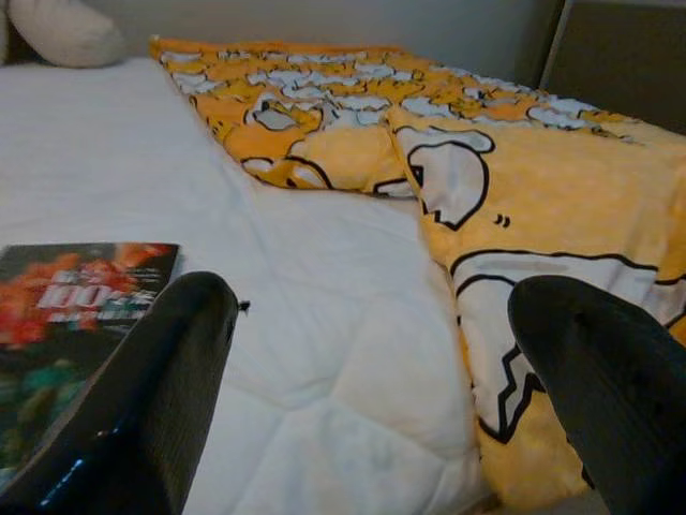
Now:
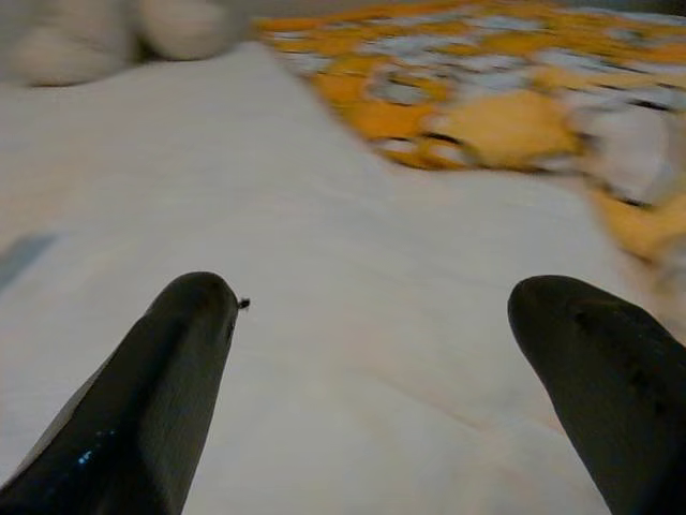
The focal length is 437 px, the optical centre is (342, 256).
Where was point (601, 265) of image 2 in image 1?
[413, 271]
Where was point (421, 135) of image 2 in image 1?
[286, 158]
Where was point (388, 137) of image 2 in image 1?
[258, 158]
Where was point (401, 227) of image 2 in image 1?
[253, 236]
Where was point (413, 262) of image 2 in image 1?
[258, 265]
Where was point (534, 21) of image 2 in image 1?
[409, 73]
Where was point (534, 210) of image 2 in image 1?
[370, 226]
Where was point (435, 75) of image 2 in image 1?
[310, 108]
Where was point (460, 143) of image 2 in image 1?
[316, 166]
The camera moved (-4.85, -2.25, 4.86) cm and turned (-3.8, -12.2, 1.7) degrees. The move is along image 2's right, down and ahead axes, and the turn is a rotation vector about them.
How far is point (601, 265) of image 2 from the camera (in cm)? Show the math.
In image 1: (413, 271)
Lens distortion: small
Without the rotation = (413, 271) rotated by (3.8, 12.2, -1.7) degrees = (514, 238)
Shift in x = 514 - 601 = -87 px
Pixels from centre = 514 - 342 = 172 px
Depth = (focal length * move right - pixels from centre * move ahead) / shift = (437 * (-4.85) - 172 * 4.86) / (-87) = (-2119.45 - 835.92) / (-87) = -2955.37 / (-87) = 34.0 cm
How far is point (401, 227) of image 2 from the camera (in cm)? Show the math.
In image 1: (253, 236)
Lens distortion: small
Without the rotation = (253, 236) rotated by (3.8, 12.2, -1.7) degrees = (346, 209)
Shift in x = 346 - 401 = -55 px
Pixels from centre = 346 - 342 = 4 px
Depth = (focal length * move right - pixels from centre * move ahead) / shift = (437 * (-4.85) - 4 * 4.86) / (-55) = (-2119.45 - 19.44) / (-55) = -2138.89 / (-55) = 38.9 cm
